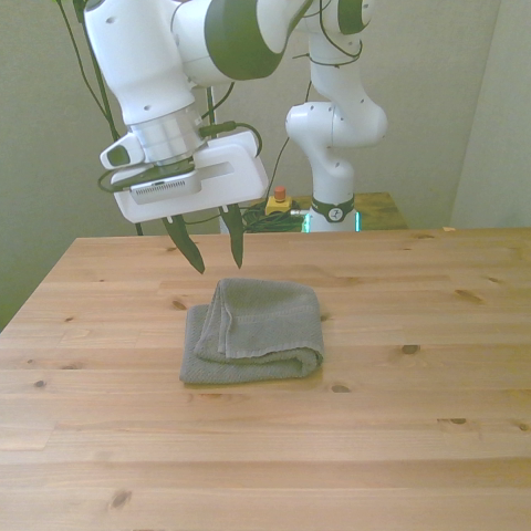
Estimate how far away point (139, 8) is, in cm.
43.5
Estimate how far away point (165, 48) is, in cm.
46.0
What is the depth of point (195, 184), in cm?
53.9
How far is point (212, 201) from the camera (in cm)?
54.9
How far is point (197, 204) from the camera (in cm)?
55.4
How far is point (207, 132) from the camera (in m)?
0.513
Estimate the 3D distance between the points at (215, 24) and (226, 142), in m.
0.120
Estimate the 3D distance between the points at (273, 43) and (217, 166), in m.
0.150
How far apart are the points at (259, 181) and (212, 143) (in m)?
0.071
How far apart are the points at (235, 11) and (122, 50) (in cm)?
12.3
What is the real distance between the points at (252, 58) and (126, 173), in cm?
20.5
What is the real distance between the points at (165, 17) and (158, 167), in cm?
16.7
